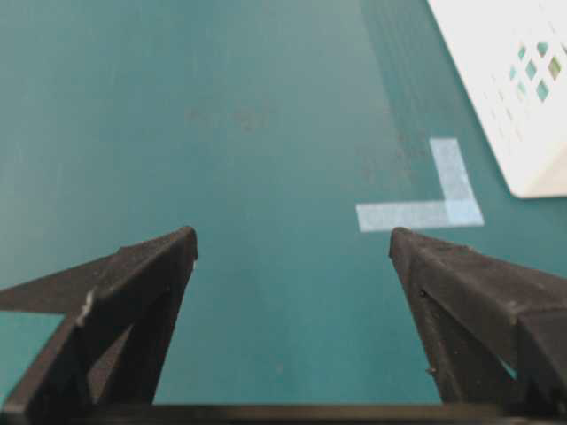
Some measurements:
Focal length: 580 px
Query: Which is further off, the point at [425, 388] or the point at [182, 173]? Tell me briefly.
Result: The point at [182, 173], it's more distant.
Query: i need the depth for the point at [28, 50]
Tell me briefly.
Result: 371 mm.
Query: Between the point at [425, 388] and the point at [182, 173], how far is it? Tell me briefly.
Result: Close to 174 mm.
Query: What distance is the point at [115, 243] from the camera at? Tell me briefly.
Result: It's about 299 mm away.
Query: Which is closer: the point at [294, 233], the point at [121, 330]? Tell me briefly.
Result: The point at [121, 330], I think.
Query: What's the range from the camera to the point at [204, 338]? Tell me briefly.
Result: Roughly 275 mm.
Query: Could you tell me how far apart the point at [121, 330] and the point at [115, 243] really are? Tell me briefly.
Result: Around 205 mm.
